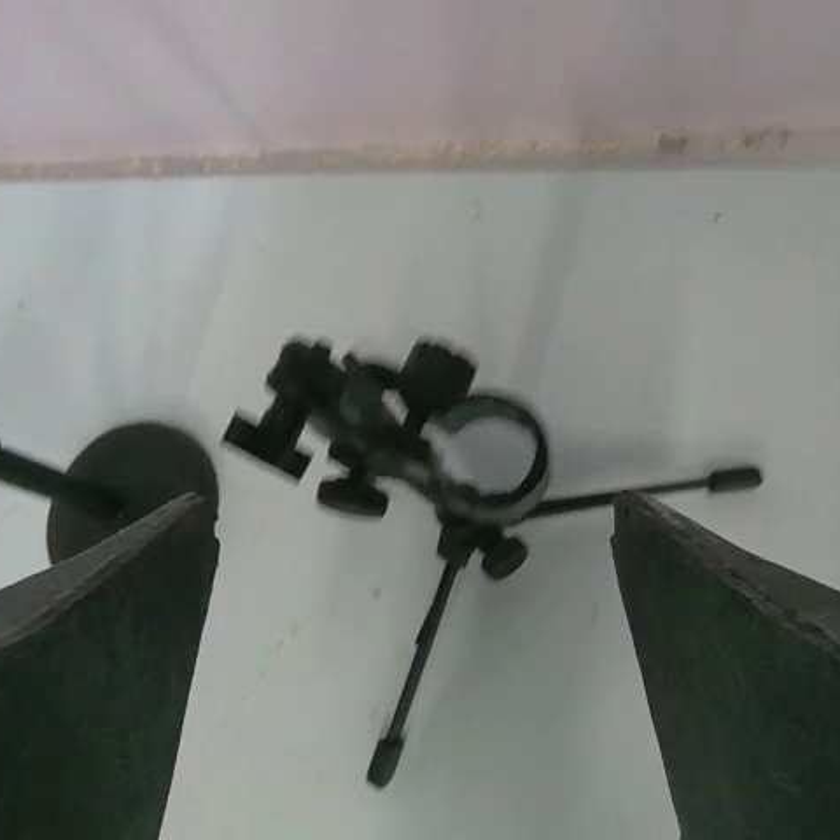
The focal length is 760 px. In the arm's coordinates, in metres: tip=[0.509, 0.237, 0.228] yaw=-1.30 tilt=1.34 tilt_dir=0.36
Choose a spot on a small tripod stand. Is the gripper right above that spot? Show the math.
Small tripod stand: at (335, 394)
Spot straight below the gripper: (587, 652)
Error right in the picture: about -0.028 m
Error up in the picture: about 0.039 m
Picture right, in the arm's axes = (cos(yaw), sin(yaw)) = (cos(-1.30), sin(-1.30)) = (0.267, -0.964)
Picture up, in the arm's axes = (-sin(yaw), cos(yaw)) = (0.964, 0.267)
Move = error right * picture right + error up * picture up = -0.028 * (0.267, -0.964) + 0.039 * (0.964, 0.267) = (0.030, 0.037) m
New position = tip + move = (0.509, 0.237) + (0.030, 0.037) = (0.539, 0.274) m
Distance to move = sqrt(0.030^2 + 0.037^2) = 0.048 m
Lined up (within 0.02 m)? 0.048 >= 0.02, so no
